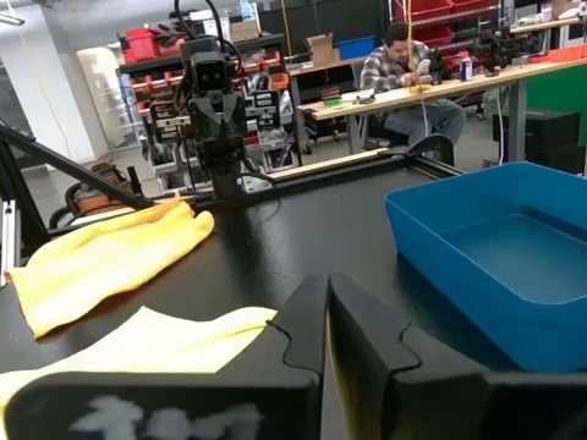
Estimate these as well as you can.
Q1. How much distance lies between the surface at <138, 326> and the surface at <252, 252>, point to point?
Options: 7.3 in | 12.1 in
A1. 7.3 in

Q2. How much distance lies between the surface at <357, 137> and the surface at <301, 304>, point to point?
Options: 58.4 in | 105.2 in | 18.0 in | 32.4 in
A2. 105.2 in

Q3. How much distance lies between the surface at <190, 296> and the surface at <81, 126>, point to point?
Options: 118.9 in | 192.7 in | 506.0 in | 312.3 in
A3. 192.7 in

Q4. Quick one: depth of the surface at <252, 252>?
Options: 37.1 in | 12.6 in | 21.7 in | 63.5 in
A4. 21.7 in

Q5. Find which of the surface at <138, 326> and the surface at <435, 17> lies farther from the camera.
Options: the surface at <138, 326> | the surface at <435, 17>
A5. the surface at <435, 17>

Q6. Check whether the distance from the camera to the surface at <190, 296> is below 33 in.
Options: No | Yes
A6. Yes

